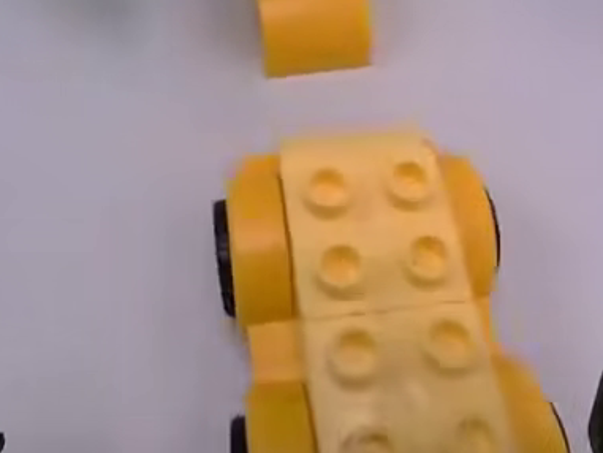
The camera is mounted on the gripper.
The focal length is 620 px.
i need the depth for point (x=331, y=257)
115 mm
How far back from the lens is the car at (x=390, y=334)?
110 mm
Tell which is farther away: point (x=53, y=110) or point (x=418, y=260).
Point (x=53, y=110)
